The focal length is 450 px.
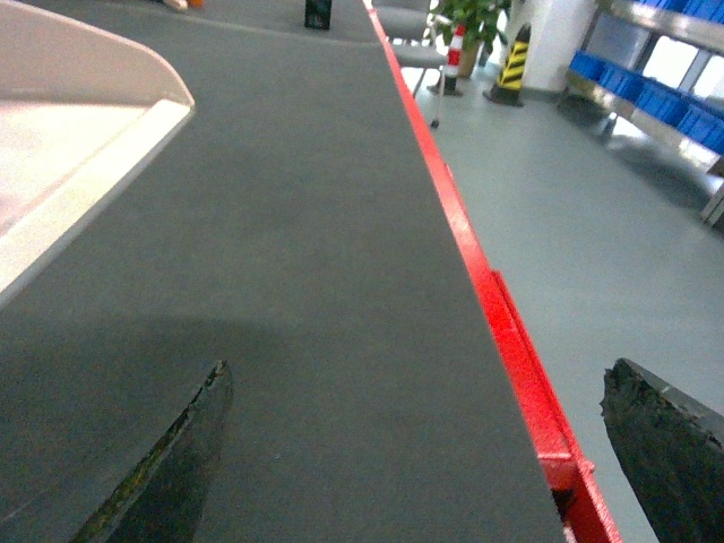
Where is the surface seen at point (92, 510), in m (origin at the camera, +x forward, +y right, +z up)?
(0.062, -0.038, -0.031)

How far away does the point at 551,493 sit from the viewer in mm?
307

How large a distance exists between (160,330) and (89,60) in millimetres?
197

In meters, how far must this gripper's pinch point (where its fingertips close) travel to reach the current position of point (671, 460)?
0.050

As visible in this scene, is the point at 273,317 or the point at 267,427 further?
the point at 273,317

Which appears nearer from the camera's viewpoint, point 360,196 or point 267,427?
point 267,427

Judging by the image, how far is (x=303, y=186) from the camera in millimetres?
599

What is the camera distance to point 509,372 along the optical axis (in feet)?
1.297

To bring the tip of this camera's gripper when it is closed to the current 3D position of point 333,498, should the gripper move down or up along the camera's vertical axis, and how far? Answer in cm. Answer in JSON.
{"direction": "down", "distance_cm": 11.4}

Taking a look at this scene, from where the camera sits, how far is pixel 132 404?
1.024 ft

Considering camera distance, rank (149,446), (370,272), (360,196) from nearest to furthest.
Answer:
(149,446) → (370,272) → (360,196)

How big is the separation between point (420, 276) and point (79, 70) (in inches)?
13.09

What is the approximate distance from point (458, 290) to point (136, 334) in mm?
302

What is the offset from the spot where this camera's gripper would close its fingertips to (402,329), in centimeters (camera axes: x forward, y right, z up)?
(30.9, 2.1, -2.1)

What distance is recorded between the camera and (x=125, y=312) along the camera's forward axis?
14.78 inches

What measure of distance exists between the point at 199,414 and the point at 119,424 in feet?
0.864

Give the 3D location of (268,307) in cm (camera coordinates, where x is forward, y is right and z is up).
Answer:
(40.7, -9.0, -2.3)

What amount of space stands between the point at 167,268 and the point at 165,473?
38.8 cm

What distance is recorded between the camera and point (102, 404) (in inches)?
12.13

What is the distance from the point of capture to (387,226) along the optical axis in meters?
0.552

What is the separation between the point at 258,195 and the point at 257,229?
0.261ft

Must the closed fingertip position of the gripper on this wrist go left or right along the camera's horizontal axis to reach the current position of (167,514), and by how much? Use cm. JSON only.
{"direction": "left", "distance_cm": 4.3}

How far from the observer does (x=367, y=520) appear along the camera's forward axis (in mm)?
276

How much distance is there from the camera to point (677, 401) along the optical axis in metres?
0.098

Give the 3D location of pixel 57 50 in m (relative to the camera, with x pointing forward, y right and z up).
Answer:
(0.280, -0.193, 0.144)

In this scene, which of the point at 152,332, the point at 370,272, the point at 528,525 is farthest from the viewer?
the point at 370,272

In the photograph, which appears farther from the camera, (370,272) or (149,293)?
(370,272)
